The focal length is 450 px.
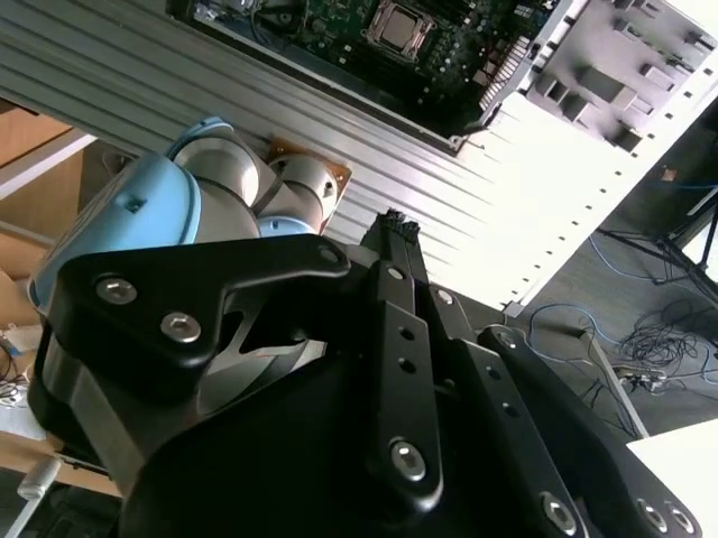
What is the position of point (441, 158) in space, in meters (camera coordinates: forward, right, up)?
(0.831, 0.156, 0.203)

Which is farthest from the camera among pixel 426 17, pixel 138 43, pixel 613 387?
pixel 613 387

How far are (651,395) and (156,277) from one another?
2.926 metres

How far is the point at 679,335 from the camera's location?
215.0cm

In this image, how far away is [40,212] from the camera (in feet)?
5.245

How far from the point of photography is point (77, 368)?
0.241 ft

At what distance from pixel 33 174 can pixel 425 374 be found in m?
1.734

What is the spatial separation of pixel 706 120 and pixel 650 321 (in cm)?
97.2

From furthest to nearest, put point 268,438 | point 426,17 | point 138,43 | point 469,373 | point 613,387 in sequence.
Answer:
point 613,387 → point 138,43 → point 426,17 → point 469,373 → point 268,438

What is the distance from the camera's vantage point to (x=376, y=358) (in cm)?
8.1

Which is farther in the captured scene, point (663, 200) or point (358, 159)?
point (663, 200)

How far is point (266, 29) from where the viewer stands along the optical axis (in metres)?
0.710

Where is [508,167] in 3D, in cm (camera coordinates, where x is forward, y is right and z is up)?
(83.4, 28.4, 18.7)

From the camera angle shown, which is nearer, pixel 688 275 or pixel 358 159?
pixel 358 159

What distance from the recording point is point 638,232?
6.001ft

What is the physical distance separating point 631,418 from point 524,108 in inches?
71.38

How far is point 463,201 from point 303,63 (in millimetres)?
396

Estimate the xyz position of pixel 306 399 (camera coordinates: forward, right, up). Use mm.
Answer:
(74, -9, -22)

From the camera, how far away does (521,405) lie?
0.085 meters

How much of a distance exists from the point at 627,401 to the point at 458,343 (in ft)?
7.615

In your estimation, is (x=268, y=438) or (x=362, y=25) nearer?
(x=268, y=438)

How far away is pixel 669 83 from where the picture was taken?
0.720m

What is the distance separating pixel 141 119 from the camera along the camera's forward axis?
815 mm
